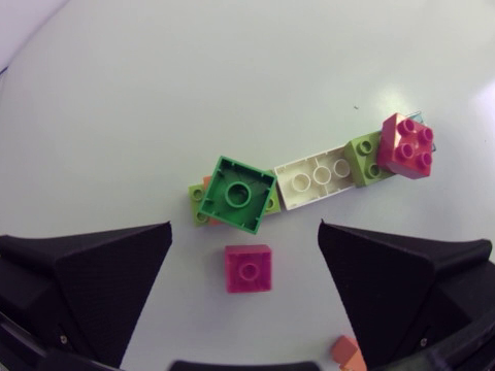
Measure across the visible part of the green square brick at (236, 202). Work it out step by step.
True span ≈ 3.2 cm
Edges: (229, 223), (249, 166)
Apparent span = √((249 - 229)² + (223 - 166)²) = 60 px
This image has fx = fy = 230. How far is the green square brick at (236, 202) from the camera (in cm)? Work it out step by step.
Depth = focal length × true span / apparent span = 230 × 3.2 / 60 = 12.3 cm
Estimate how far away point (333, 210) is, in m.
0.172
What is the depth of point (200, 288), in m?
0.175
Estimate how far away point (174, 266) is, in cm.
18.1
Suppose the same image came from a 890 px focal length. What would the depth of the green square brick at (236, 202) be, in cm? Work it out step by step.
Depth = focal length × true span / apparent span = 890 × 3.2 / 60 = 47.5 cm
